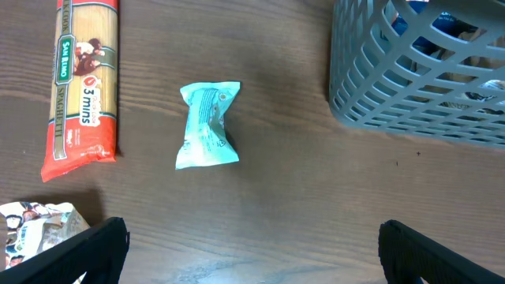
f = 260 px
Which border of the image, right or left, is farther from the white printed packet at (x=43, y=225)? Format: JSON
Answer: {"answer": "right"}
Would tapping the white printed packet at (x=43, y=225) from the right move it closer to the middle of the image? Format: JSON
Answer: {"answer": "no"}
